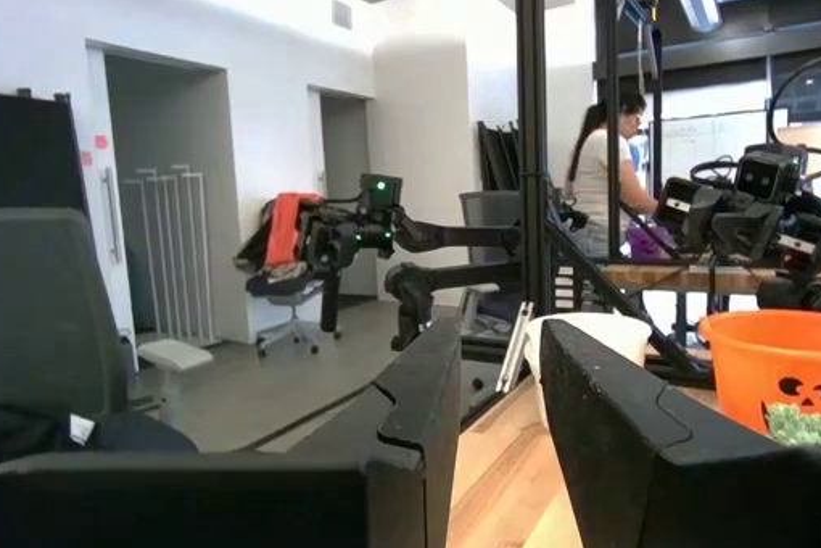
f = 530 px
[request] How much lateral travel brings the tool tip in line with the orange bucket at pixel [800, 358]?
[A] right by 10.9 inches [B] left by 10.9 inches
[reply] [A]
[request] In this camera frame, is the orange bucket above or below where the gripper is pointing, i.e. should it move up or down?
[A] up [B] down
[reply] [B]
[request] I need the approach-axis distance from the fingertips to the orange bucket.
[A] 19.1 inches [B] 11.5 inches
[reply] [B]
